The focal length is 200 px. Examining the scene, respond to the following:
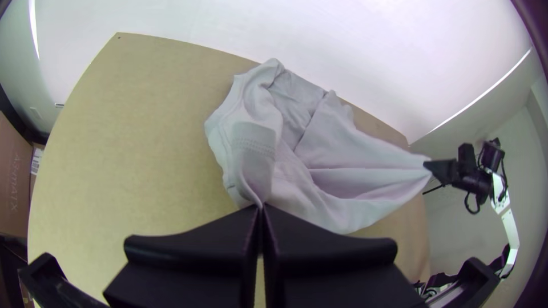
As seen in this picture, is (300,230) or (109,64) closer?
(300,230)

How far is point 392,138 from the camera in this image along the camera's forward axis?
2.284 ft

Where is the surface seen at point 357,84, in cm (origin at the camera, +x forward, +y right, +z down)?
(57.2, 32.0, -24.1)

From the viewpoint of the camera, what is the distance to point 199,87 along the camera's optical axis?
0.366 metres

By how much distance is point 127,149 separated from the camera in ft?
0.843

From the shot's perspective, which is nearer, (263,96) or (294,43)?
(263,96)

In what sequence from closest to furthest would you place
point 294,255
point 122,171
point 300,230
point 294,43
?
point 294,255, point 300,230, point 122,171, point 294,43

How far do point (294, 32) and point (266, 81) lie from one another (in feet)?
0.511

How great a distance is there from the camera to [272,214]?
83 millimetres

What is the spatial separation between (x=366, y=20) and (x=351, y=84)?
240 mm

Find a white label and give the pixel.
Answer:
[36, 161]

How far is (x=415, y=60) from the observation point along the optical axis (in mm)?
450

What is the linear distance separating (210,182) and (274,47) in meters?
0.379

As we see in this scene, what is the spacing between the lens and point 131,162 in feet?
0.833

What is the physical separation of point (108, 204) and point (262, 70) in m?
0.408

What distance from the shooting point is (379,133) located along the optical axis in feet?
2.116

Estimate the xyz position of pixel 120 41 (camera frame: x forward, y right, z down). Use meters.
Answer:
(0.321, -0.338, -0.277)

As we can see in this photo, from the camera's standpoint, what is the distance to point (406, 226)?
507 mm
